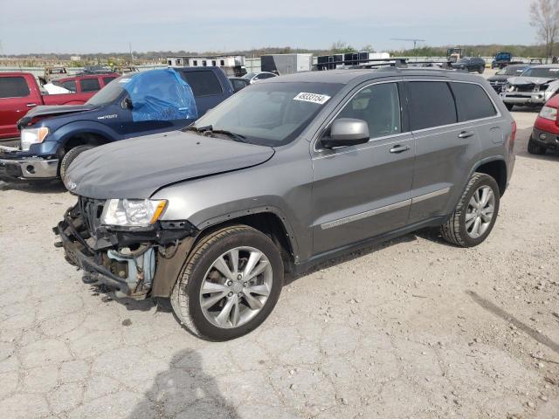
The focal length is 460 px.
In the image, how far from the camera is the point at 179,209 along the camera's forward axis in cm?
283

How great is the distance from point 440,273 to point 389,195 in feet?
3.30

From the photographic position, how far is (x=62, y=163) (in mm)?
6828

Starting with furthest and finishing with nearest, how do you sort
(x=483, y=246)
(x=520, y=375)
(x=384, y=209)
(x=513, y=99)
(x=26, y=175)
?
(x=513, y=99)
(x=26, y=175)
(x=483, y=246)
(x=384, y=209)
(x=520, y=375)

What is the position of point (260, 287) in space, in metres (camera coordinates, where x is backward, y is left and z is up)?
(-3.31, 0.14, -0.57)

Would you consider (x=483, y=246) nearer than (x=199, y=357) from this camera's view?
No

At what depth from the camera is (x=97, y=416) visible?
2.57 metres

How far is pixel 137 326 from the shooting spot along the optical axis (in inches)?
136

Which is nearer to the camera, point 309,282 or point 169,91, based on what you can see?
point 309,282

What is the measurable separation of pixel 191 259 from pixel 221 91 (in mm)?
6265

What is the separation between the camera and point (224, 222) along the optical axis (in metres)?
3.15

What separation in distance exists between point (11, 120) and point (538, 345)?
9.68 m

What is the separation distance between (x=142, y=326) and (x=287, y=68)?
1284 inches

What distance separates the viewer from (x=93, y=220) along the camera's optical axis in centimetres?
314

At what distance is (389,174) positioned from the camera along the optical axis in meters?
3.88

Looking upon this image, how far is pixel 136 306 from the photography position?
3.70m

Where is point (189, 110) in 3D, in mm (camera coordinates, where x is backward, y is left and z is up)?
(-7973, 1579, 1732)

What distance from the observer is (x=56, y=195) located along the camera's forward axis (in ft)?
23.4

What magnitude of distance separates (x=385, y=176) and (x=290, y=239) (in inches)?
41.9

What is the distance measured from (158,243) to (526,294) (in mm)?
3124

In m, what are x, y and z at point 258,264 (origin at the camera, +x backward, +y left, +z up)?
(-3.28, 0.15, -0.39)

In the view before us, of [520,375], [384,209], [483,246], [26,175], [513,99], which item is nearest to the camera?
[520,375]

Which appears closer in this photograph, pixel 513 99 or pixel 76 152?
pixel 76 152
